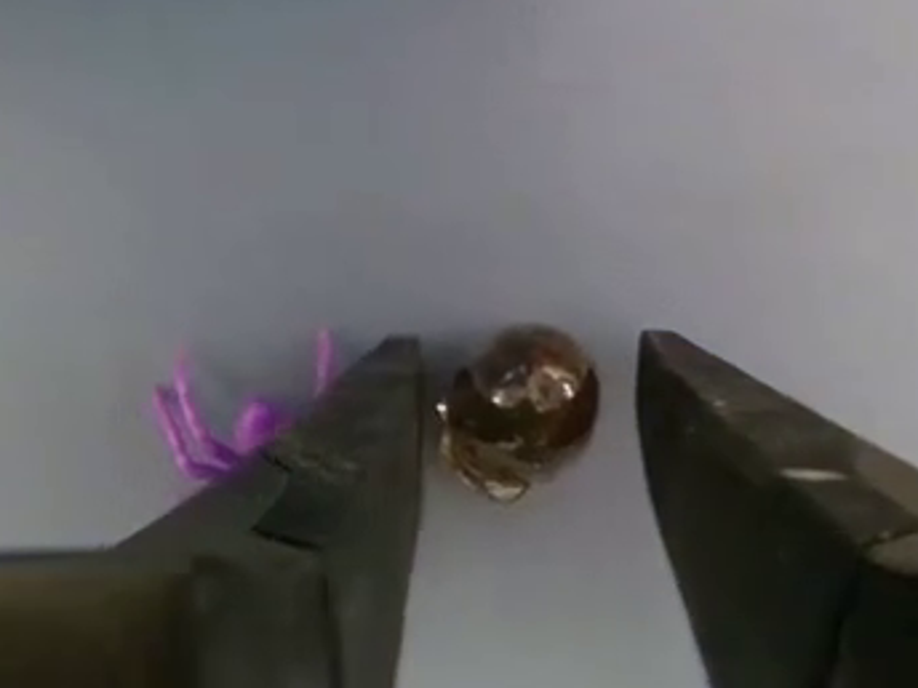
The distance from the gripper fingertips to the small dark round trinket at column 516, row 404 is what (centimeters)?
1.0 centimeters
